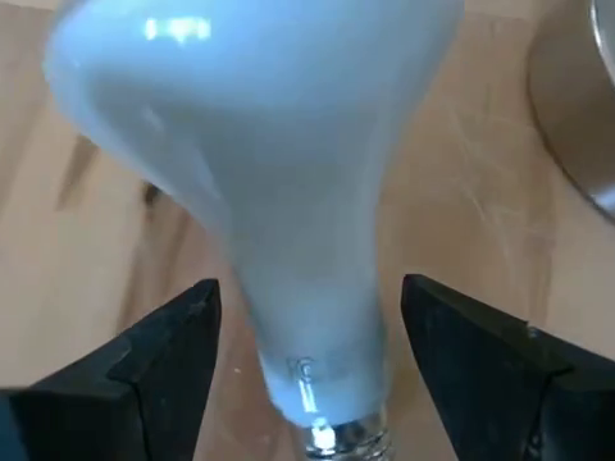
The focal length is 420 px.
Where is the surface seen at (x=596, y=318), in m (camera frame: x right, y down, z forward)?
(0.097, 0.030, 0.146)

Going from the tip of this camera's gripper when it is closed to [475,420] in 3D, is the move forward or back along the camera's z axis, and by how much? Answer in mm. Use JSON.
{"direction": "back", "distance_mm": 32}

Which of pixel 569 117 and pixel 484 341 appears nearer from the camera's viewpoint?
pixel 484 341

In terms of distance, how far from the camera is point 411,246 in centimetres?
15.2

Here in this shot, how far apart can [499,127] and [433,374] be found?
0.367 ft

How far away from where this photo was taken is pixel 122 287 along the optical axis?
0.144 m

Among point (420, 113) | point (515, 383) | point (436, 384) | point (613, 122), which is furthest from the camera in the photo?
point (420, 113)

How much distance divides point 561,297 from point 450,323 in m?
0.086

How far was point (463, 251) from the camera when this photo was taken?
15.3 cm

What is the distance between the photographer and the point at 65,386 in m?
0.053

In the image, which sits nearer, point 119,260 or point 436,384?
point 436,384

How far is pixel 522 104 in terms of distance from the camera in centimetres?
16.7

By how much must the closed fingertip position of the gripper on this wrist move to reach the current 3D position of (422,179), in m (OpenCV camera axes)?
(0.041, -0.037, 0.048)

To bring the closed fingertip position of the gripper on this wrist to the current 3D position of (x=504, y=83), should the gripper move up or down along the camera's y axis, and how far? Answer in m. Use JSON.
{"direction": "up", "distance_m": 0.076}

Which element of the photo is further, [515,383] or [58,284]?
[58,284]

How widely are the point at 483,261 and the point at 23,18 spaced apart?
0.220 m

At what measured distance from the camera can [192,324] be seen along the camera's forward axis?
7.6 cm

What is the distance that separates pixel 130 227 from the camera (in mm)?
150

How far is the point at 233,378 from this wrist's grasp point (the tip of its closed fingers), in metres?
0.050

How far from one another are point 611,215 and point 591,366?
11.1 centimetres

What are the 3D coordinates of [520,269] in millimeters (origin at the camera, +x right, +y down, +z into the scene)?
(75, 14, 151)

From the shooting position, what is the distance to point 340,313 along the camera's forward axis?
0.104 meters

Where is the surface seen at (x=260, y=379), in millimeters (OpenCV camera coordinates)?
(-16, 50, 139)

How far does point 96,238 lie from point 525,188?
0.528ft

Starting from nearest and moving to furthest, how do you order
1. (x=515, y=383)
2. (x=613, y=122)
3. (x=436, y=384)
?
1. (x=515, y=383)
2. (x=436, y=384)
3. (x=613, y=122)

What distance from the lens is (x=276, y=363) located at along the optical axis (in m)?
0.103

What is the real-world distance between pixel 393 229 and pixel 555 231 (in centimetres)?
5.7
